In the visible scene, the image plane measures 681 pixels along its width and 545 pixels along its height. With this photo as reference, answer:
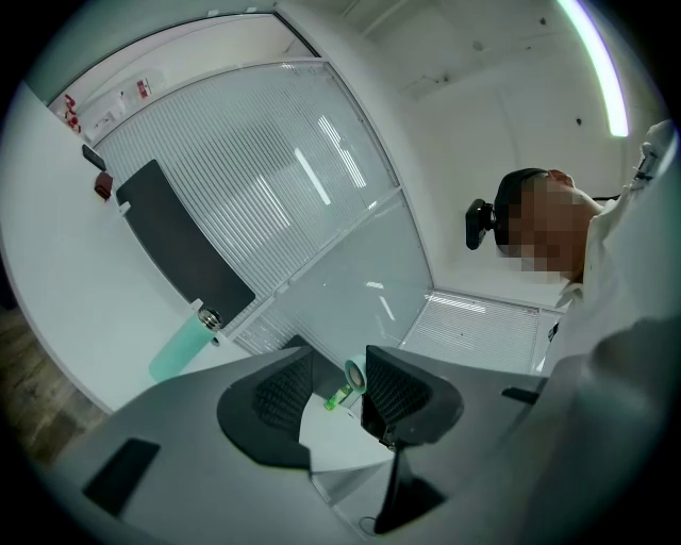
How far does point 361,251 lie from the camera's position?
3.613 ft

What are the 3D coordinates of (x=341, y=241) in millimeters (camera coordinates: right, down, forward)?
(5, -183, 999)

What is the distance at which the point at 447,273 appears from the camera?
69.44 inches

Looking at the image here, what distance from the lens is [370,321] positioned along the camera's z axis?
4.028ft

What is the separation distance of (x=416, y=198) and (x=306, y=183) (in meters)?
1.13

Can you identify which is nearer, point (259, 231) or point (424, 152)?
point (259, 231)

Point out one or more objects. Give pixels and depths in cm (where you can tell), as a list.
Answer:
- table (64, 267)
- bottle (183, 346)
- lid (353, 374): 23.5 cm

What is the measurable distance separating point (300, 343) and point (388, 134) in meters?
1.78

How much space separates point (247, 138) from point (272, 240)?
1.834 feet

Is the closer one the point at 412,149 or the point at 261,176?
the point at 261,176

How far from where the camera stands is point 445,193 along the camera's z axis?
1.34 metres

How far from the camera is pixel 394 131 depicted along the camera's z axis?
1182 mm

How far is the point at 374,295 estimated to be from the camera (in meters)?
1.22

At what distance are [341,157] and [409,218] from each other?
831 millimetres

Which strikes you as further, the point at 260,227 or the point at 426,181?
the point at 426,181

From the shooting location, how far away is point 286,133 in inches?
28.58

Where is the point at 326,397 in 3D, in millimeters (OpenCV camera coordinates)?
(-106, 962, 1023)

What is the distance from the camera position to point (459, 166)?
3.667ft
